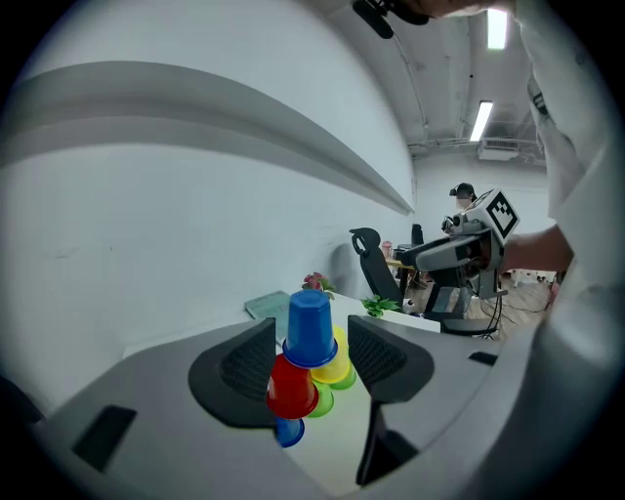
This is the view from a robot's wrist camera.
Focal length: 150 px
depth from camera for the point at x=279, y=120 I'd say 45.0 centimeters.
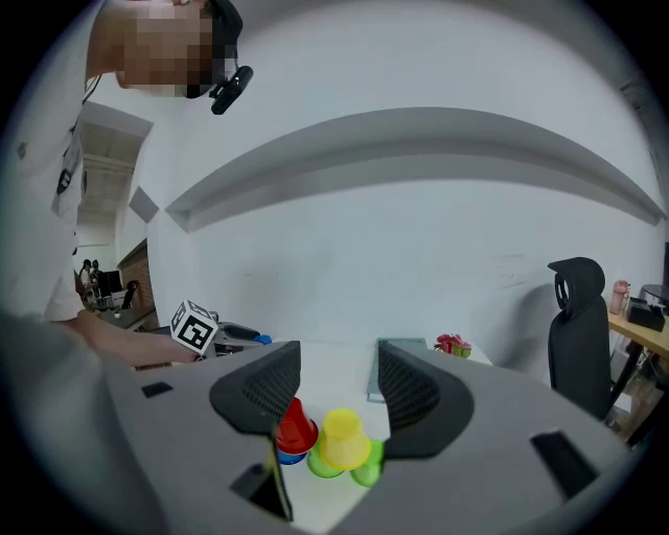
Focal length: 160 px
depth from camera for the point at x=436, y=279 I'd say 46.8 centimeters.
